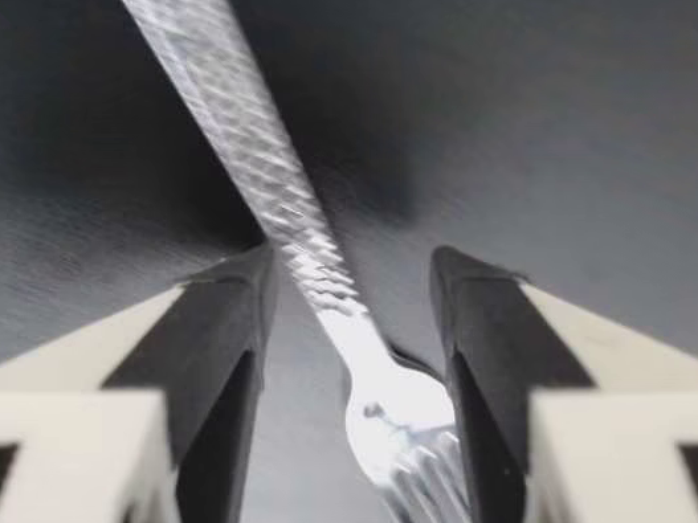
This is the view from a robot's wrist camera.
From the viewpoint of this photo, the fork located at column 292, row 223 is 167 millimetres away.
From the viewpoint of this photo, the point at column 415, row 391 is 188 millimetres away.
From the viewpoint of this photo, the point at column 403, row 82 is 162 millimetres away.
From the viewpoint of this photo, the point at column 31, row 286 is 161 millimetres away.
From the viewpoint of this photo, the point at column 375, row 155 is 167 millimetres away.
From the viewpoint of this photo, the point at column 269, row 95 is 157 millimetres away.
